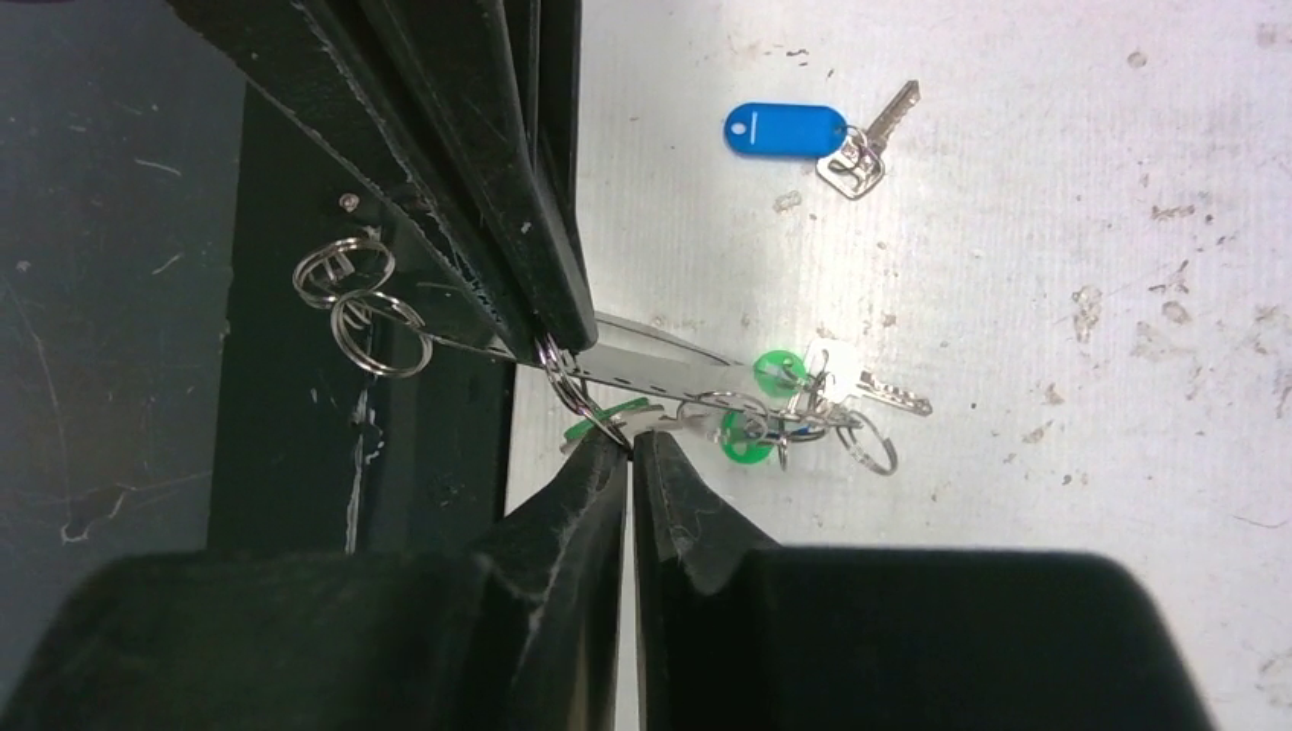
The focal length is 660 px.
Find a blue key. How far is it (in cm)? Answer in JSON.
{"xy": [773, 130], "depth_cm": 26.9}
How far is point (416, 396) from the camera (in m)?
0.287
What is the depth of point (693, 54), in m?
0.278
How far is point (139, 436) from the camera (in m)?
0.302
